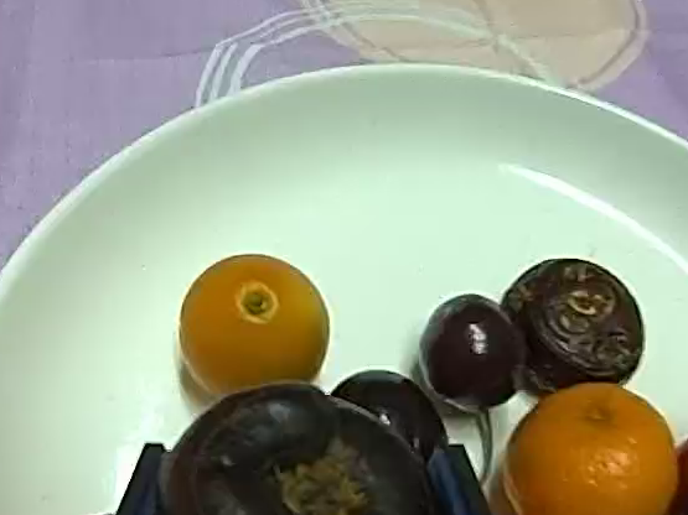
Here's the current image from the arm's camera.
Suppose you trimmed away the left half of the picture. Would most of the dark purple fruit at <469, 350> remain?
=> yes
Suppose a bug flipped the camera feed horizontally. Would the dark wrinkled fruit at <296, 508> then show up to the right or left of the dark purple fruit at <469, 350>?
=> right
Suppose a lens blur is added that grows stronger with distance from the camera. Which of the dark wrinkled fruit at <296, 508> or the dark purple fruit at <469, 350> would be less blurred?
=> the dark wrinkled fruit
